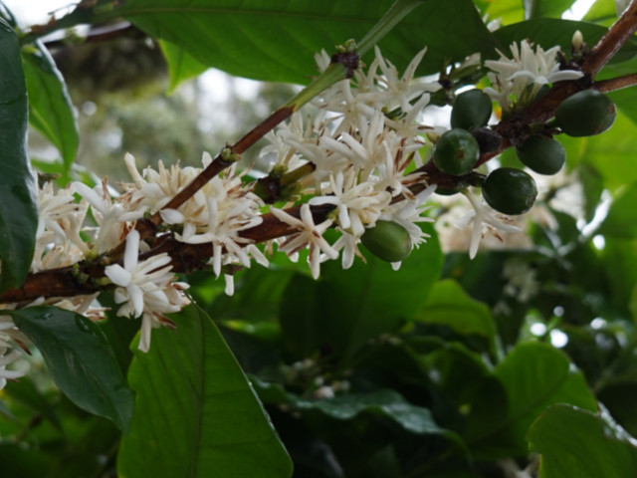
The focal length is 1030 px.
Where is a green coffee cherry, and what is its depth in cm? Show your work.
Pixel: (585, 114)
Opposite edges: (555, 120), (614, 108)
Size in pixels = √((614 - 555)² + (120 - 108)²) = 60 px
Real size ≈ 1.5 cm
Distance from the camera = focal length · real size / size in pixels = 1030 · 1.5 / 60 = 25.8 cm
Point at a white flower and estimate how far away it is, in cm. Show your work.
Pixel: (145, 289)
Opposite edges: (127, 235), (147, 351)
Size in pixels = √((147 - 127)² + (351 - 235)²) = 118 px
Real size ≈ 2.8 cm
Distance from the camera = focal length · real size / size in pixels = 1030 · 2.8 / 118 = 24.4 cm
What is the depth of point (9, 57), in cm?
24.6
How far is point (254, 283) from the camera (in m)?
0.466
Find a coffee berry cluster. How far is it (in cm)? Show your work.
Pixel: (528, 147)
Opposite edges: (438, 167), (615, 114)
Size in pixels = √((615 - 438)² + (167 - 114)²) = 185 px
Real size ≈ 4.6 cm
Distance from the camera = focal length · real size / size in pixels = 1030 · 4.6 / 185 = 25.6 cm
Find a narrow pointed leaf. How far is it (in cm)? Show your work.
Pixel: (50, 102)
Opposite edges: (31, 47), (70, 166)
Size in pixels = √((70 - 31)² + (166 - 47)²) = 125 px
Real size ≈ 4.5 cm
Distance from the camera = focal length · real size / size in pixels = 1030 · 4.5 / 125 = 37.1 cm
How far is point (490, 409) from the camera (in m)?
0.427
